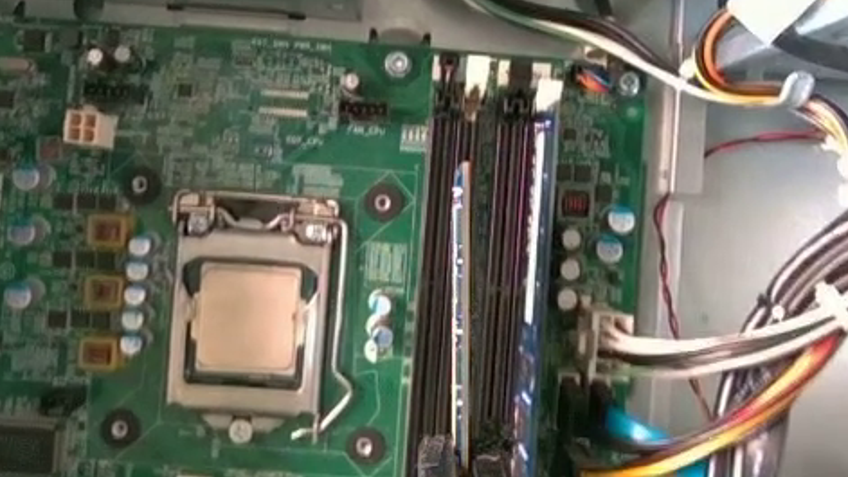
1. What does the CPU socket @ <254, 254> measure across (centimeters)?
about 5 cm
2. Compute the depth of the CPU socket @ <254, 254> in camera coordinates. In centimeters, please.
about 22 cm
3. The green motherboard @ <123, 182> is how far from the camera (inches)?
about 9 in
